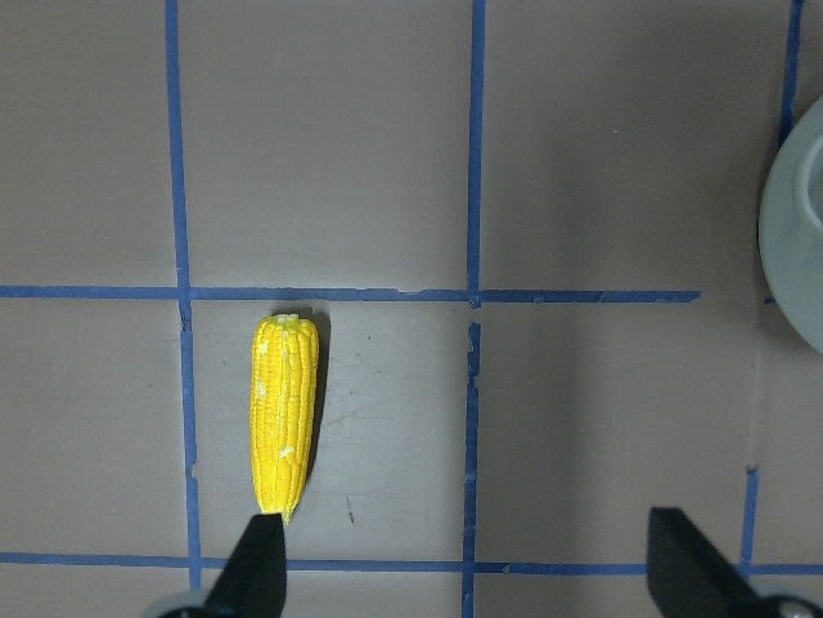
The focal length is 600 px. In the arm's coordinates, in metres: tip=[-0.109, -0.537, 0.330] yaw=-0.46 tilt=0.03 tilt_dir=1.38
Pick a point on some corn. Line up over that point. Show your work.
Corn: pixel (287, 344)
Where the gripper would land: (436, 345)
Gap right in the image ≈ -0.113 m
Gap up in the image ≈ 0.009 m
Image right, in the arm's axes = (cos(yaw), sin(yaw)) = (cos(-0.46), sin(-0.46)) = (0.896, -0.444)
Image up, in the arm's axes = (-sin(yaw), cos(yaw)) = (0.444, 0.896)
Move = gap right × image right + gap up × image up = -0.113 × (0.896, -0.444) + 0.009 × (0.444, 0.896) = (-0.097, 0.058) m
Target = tip + move = (-0.109, -0.537) + (-0.097, 0.058) = (-0.206, -0.479) m
Distance to move = √((-0.097)² + 0.058²) = 0.113 m
Lined up before moving (within 0.02 m)? 0.113 ≥ 0.02, so no
